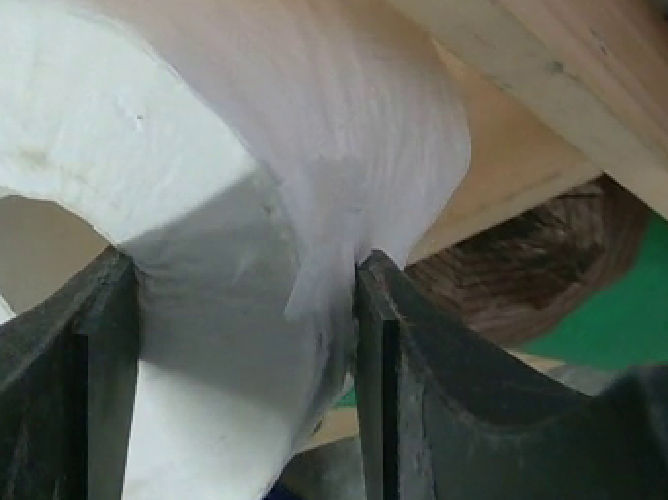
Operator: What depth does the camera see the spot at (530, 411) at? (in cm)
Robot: 7.5 centimeters.
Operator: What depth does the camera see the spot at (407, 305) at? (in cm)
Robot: 11.5 centimeters.
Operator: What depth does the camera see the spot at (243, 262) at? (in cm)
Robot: 12.5 centimeters.
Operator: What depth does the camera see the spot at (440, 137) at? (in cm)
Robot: 19.0 centimeters.
